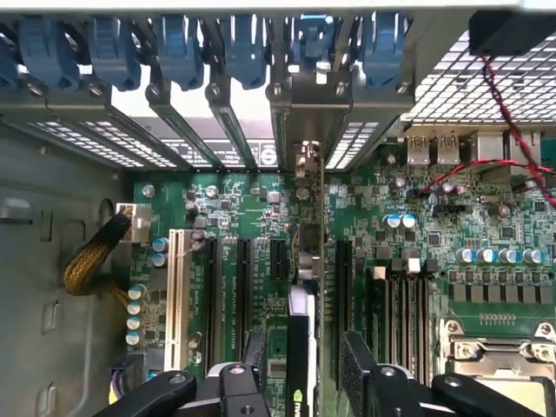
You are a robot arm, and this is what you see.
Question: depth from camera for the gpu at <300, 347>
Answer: approx. 14.0 cm

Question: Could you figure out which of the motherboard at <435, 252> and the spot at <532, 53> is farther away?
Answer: the motherboard at <435, 252>

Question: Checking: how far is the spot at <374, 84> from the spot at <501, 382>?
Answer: approx. 19.7 cm

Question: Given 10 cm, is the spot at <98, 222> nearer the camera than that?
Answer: nope

